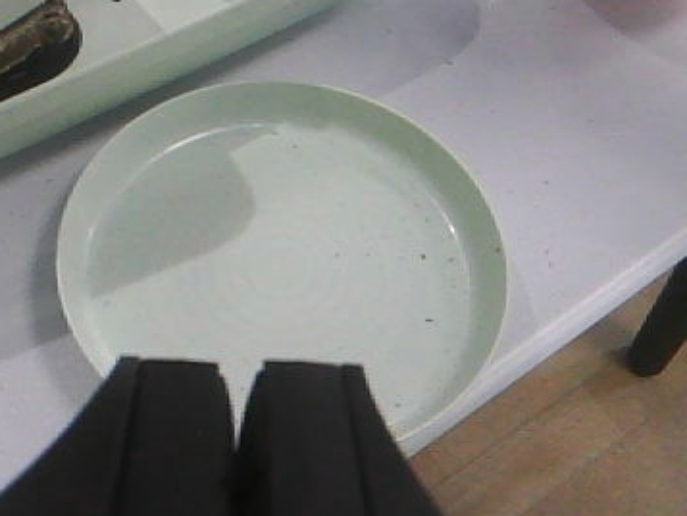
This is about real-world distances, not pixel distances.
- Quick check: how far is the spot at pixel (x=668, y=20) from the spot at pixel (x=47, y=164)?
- Around 33.8 cm, point to point.
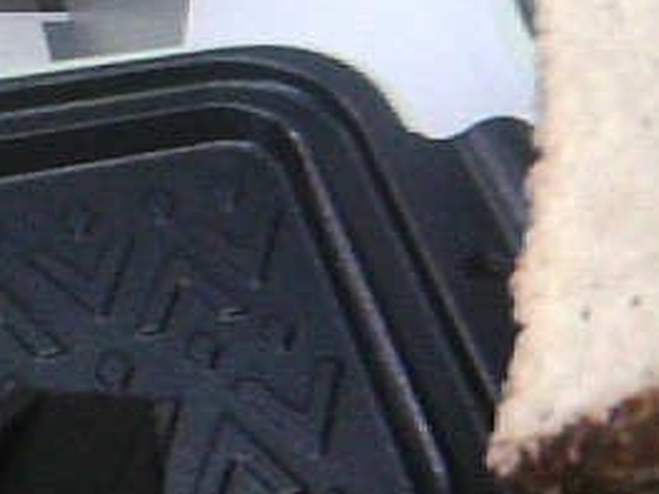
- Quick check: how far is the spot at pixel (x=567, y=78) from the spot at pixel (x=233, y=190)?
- Around 11.4 cm, point to point.
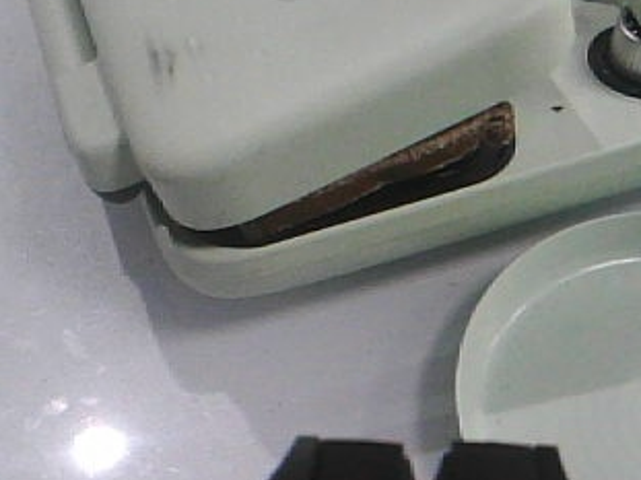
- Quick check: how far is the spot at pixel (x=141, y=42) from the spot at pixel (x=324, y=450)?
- Around 29.4 cm, point to point.
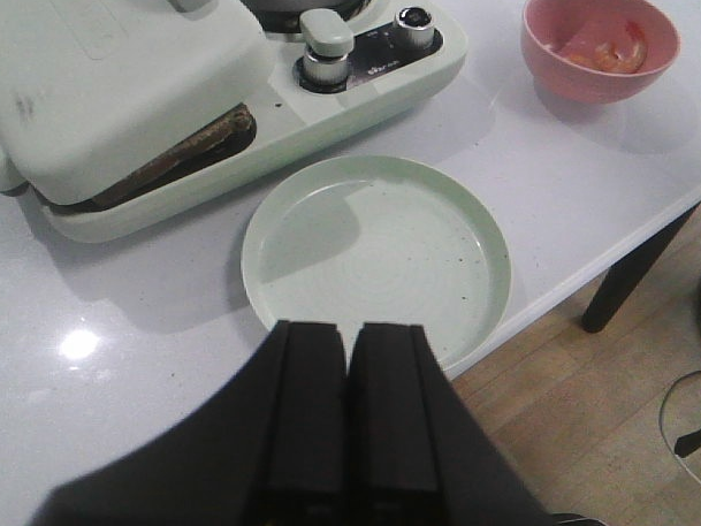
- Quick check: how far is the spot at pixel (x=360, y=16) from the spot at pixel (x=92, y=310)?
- Around 31.3 cm, point to point.
